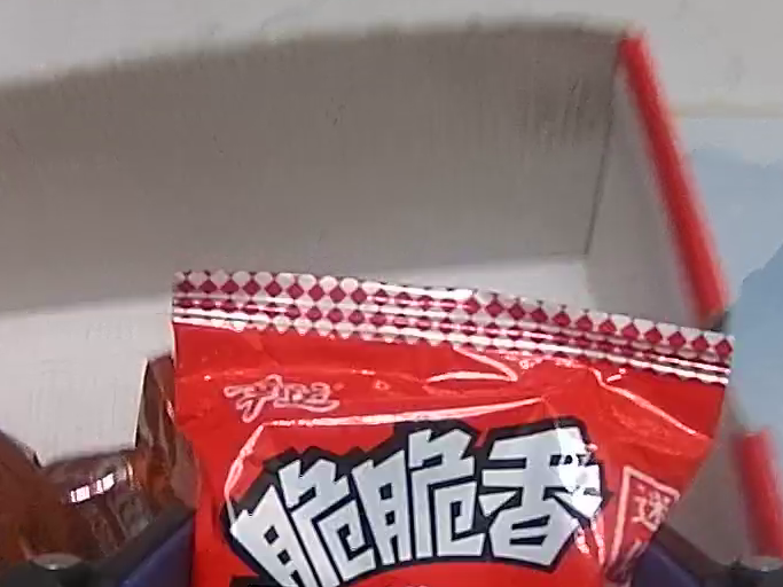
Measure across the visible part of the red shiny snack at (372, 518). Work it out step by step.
Real size ≈ 7.0 cm
Opposite edges: (198, 510), (653, 531)
Apparent size = √((653 − 198)² + (531 − 510)²) = 455 px
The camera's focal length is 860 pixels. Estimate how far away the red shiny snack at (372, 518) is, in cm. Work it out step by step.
Depth = focal length × real size ÷ apparent size = 860 × 7.0 ÷ 455 = 13.2 cm
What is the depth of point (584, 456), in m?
0.13
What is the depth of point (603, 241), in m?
0.28
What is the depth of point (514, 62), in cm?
22.8
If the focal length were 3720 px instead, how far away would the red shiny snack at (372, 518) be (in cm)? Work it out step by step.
Depth = focal length × real size ÷ apparent size = 3720 × 7.0 ÷ 455 = 57.2 cm
